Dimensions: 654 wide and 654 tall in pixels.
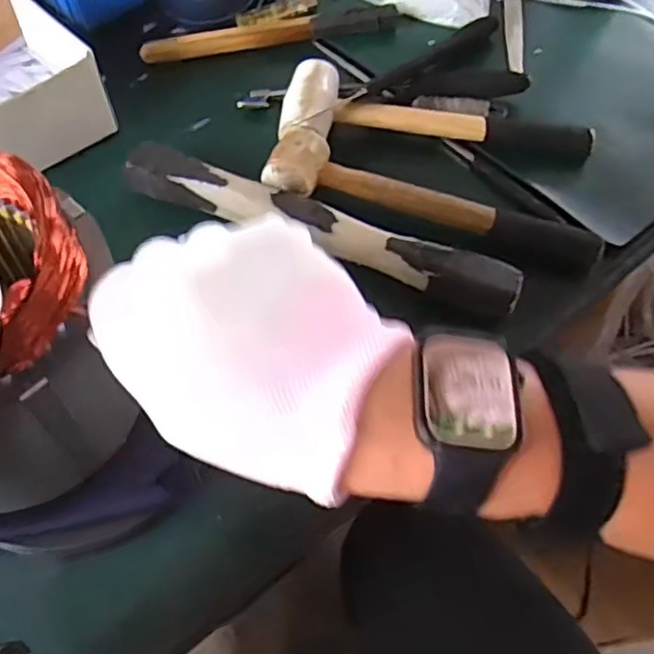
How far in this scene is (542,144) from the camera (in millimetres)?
544

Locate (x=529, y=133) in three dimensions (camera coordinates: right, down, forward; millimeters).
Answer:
(168, -164, 545)

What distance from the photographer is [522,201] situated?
1.726 ft

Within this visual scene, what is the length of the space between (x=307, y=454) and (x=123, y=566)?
21.7cm

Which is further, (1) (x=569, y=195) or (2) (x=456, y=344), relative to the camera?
(1) (x=569, y=195)

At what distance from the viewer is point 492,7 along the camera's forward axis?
0.673 m

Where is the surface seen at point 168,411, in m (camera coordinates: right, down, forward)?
(-0.057, 0.030, 0.224)

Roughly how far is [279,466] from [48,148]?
42.5 cm

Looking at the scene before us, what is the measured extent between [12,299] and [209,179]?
0.267 meters

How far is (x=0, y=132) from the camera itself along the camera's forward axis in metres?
0.483

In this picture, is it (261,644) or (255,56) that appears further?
(261,644)

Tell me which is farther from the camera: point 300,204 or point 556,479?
point 300,204

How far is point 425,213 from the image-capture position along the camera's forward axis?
504 millimetres

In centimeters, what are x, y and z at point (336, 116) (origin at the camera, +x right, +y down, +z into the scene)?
(0.7, -18.6, 55.6)

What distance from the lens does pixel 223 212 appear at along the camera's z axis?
19.71 inches

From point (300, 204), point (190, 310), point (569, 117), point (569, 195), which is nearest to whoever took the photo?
point (190, 310)

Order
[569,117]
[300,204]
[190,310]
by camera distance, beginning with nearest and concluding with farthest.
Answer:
[190,310] < [300,204] < [569,117]

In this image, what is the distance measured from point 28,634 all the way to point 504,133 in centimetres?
50.1

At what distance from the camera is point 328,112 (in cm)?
54.9

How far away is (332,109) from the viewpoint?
553mm

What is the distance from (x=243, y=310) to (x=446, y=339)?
71 mm

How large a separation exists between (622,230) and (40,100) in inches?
18.71

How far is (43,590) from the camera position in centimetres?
36.9
